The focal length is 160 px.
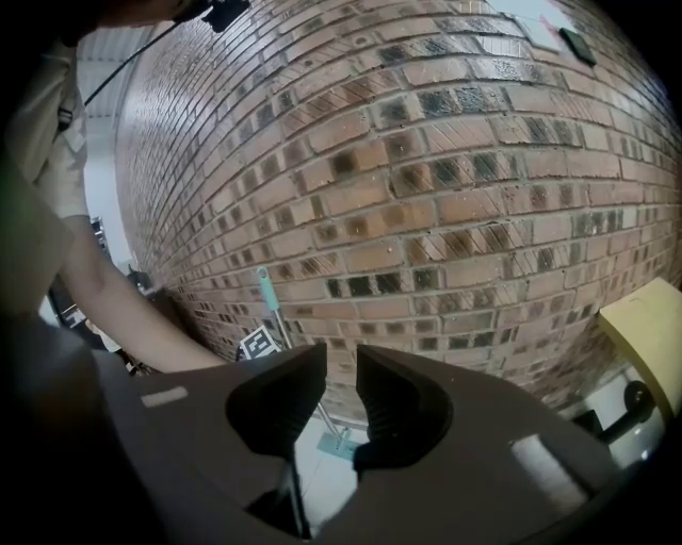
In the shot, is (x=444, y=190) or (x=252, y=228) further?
(x=252, y=228)

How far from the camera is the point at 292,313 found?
1.483 ft

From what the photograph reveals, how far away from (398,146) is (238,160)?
0.37 m

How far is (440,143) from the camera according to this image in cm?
19.0

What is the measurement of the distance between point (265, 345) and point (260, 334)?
0.03 metres

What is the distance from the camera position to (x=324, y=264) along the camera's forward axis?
0.35 meters

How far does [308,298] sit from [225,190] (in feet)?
1.25

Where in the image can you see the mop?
(279, 330)

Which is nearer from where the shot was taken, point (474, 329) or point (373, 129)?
point (373, 129)

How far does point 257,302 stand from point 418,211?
1.725ft

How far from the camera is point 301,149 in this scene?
0.27m

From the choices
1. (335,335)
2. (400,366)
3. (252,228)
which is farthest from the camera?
(335,335)

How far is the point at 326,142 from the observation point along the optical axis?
0.807ft

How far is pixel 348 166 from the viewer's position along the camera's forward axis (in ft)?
0.83

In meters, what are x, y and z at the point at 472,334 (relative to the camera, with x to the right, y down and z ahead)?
(0.300, 0.155, 0.292)

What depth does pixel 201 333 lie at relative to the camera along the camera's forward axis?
984mm

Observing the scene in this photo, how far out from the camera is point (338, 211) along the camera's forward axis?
29.2 cm

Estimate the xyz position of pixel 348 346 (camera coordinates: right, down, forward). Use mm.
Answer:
(22, 226, 429)
